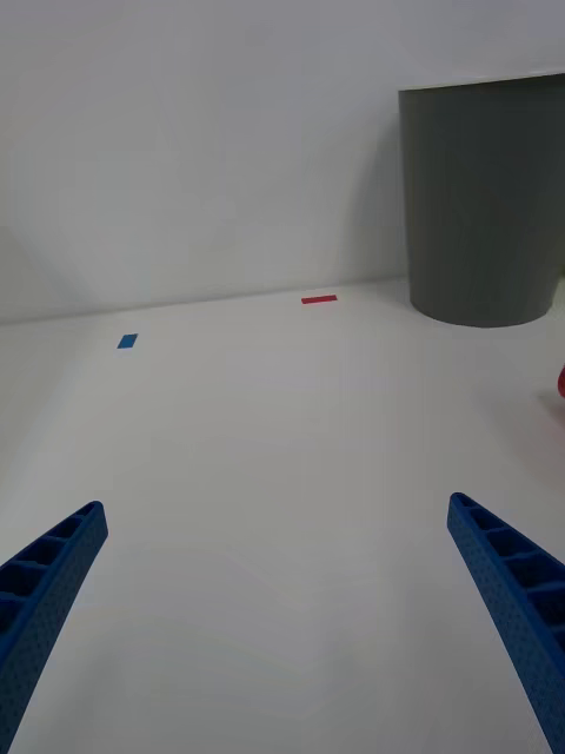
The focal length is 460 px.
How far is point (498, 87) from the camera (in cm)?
36.5
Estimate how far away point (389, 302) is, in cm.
58.3
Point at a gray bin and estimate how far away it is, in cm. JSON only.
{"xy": [485, 190], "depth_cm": 41.7}
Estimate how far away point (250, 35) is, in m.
0.486
